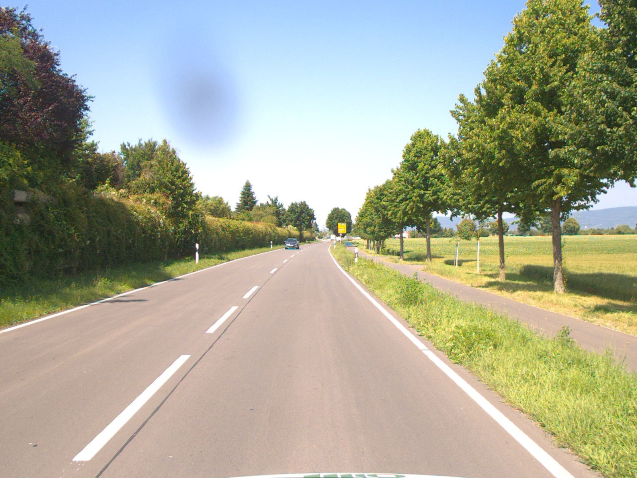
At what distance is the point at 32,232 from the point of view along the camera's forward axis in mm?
17528

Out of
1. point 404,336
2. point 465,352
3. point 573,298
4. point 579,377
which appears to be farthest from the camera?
point 573,298

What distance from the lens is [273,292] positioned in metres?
18.3

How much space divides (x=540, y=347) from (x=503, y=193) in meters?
21.3

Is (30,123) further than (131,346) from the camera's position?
Yes

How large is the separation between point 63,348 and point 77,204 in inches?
505

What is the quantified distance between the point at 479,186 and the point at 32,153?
649 inches

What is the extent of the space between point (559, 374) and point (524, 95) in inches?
855

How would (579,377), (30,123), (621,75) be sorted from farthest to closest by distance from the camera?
(30,123) > (621,75) > (579,377)

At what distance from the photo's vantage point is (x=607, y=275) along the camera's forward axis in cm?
3109

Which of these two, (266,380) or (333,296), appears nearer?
(266,380)

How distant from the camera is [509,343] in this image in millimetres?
8127

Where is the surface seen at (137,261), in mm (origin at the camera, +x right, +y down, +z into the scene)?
(-7725, 938, 27485)

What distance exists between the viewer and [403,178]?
54.7 m

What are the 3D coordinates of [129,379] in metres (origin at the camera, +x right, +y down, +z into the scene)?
(-2.05, 1.45, 6.99)

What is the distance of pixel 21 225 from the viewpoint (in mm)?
16795

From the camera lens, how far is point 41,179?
18857 mm

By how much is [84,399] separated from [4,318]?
5.86m

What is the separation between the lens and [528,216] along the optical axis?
104ft

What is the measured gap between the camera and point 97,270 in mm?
22701

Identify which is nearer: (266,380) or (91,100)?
(266,380)

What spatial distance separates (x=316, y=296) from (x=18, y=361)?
390 inches

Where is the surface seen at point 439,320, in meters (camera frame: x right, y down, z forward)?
(1.97, 1.26, 10.45)
